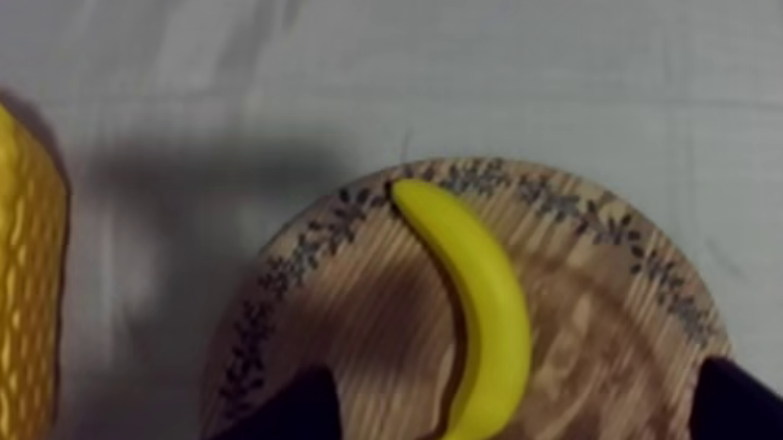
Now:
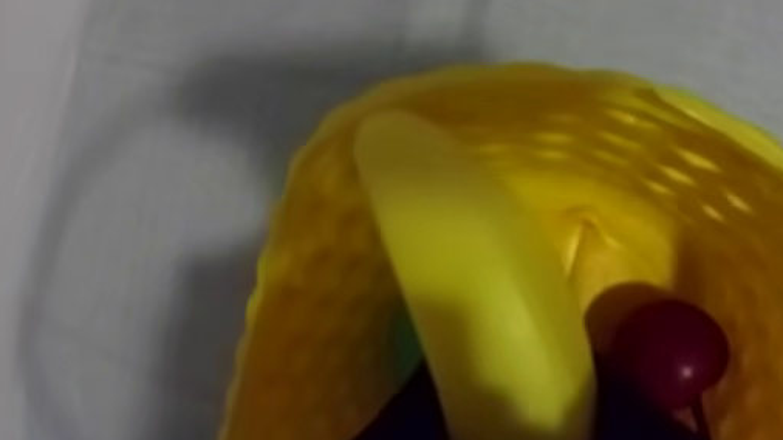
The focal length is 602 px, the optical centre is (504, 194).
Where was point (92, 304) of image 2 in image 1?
out of view
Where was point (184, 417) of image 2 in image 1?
out of view
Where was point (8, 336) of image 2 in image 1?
out of view
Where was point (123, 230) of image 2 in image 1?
out of view
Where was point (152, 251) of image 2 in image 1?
out of view
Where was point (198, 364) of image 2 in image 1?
out of view
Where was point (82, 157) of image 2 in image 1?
out of view
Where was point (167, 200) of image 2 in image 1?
out of view
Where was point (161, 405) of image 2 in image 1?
out of view
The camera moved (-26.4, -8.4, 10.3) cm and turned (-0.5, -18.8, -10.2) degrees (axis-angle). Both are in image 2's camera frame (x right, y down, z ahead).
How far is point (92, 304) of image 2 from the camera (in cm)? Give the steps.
In image 1: out of view, so can't triangulate
Depth: about 31.0 cm
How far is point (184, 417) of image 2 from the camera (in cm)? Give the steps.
In image 1: out of view, so can't triangulate
Depth: about 29.9 cm
